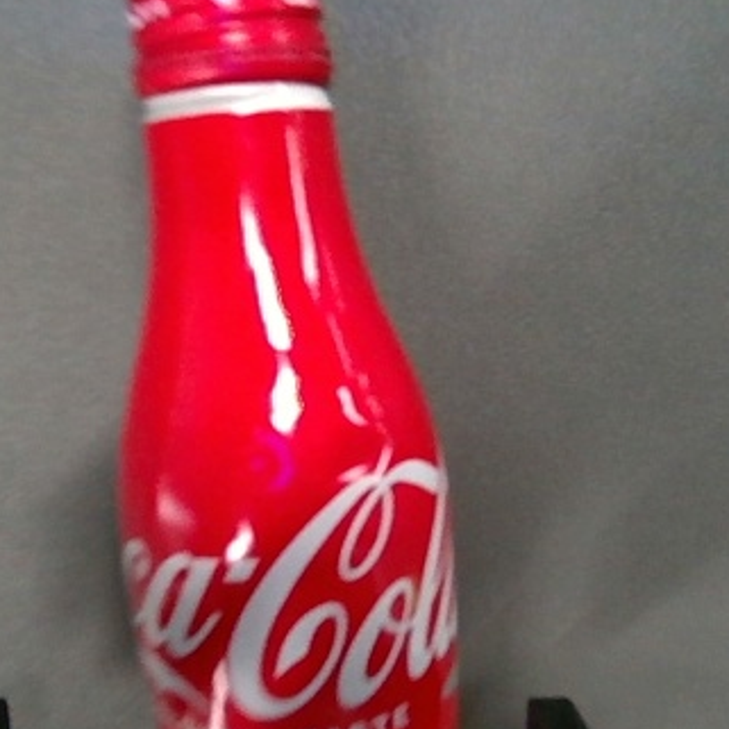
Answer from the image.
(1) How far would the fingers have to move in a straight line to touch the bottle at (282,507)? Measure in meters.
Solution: ~0.059 m
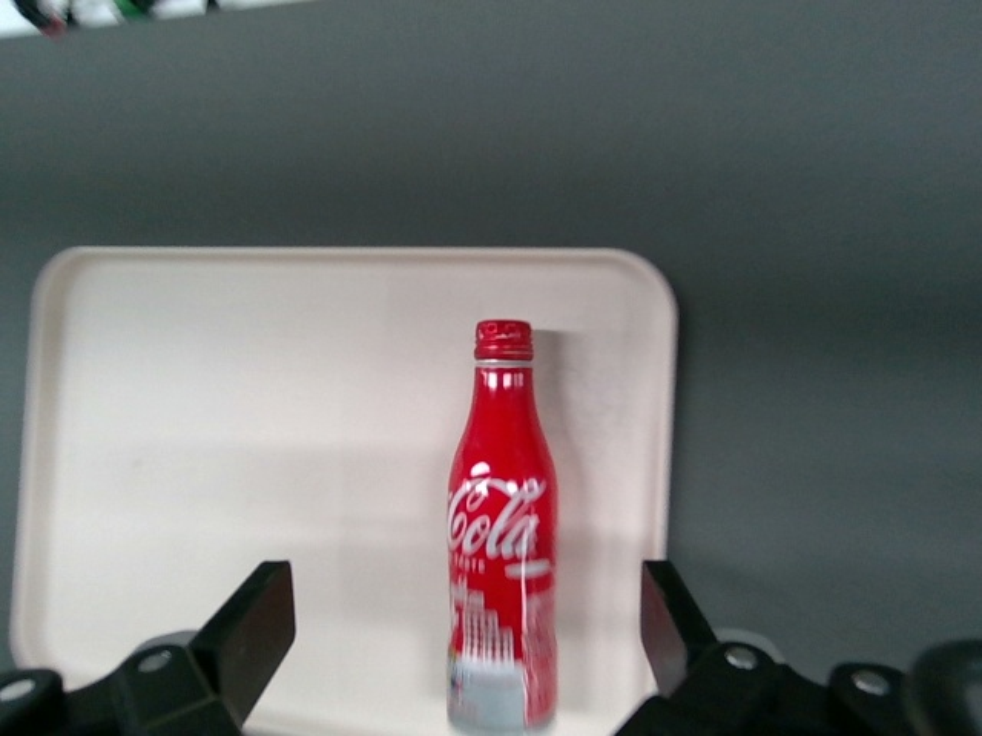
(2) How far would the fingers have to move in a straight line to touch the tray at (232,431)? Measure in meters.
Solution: ~0.250 m
